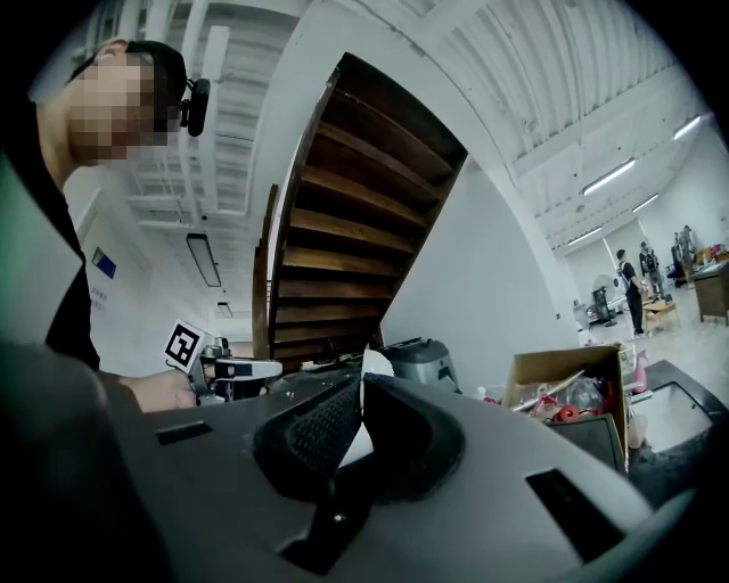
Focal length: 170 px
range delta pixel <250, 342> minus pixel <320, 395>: 3.90 m
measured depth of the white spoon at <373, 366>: 0.13 m
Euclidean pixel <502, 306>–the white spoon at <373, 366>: 1.39 m
